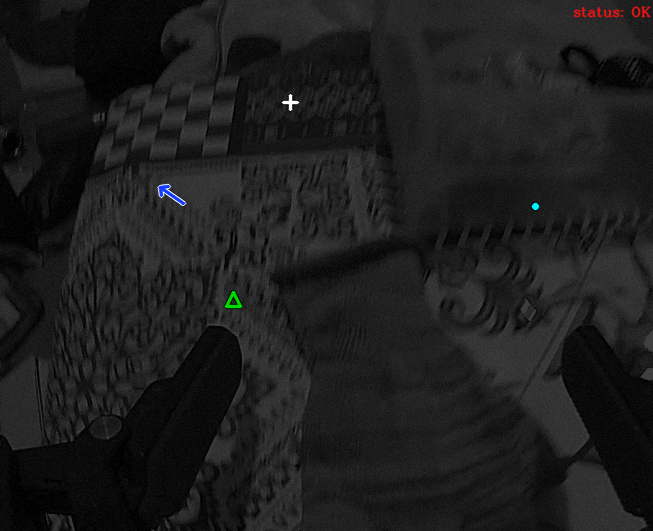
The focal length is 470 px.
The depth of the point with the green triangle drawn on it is 180 mm.
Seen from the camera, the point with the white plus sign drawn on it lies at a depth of 252 mm.
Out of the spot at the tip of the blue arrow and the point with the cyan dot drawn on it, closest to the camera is the point with the cyan dot drawn on it.
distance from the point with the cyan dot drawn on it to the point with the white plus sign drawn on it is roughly 147 mm
